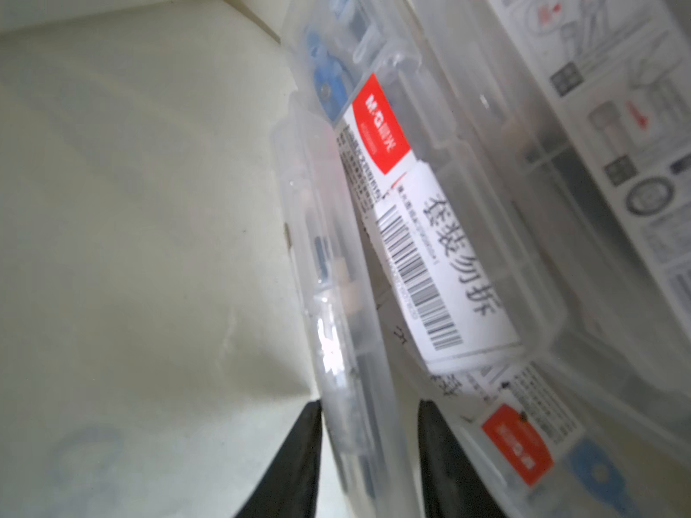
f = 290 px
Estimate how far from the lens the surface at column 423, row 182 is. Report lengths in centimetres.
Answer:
~7.7 centimetres.
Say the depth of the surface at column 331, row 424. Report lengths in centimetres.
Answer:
~9.2 centimetres.
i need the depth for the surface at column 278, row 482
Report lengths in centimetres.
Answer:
~6.4 centimetres.
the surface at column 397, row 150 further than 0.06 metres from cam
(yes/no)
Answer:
Yes.
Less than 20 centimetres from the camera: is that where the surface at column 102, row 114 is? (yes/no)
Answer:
Yes.
